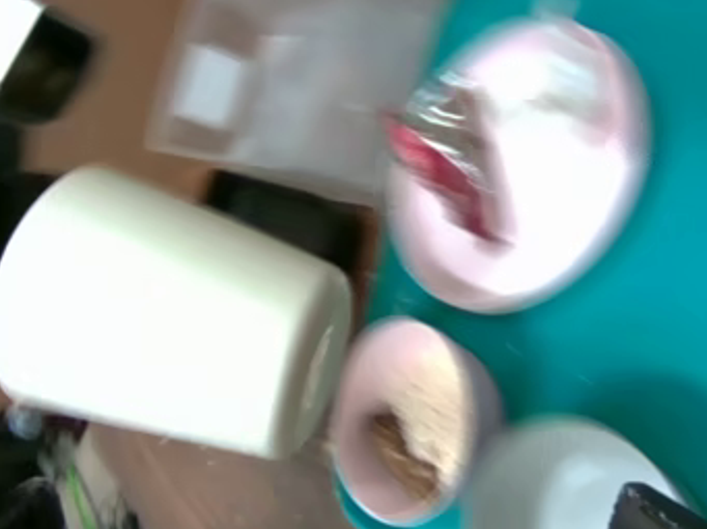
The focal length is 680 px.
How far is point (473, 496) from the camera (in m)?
0.343
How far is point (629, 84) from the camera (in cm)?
37.0
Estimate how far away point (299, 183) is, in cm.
53.4
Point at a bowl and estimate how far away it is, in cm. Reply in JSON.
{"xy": [397, 343], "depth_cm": 43.1}
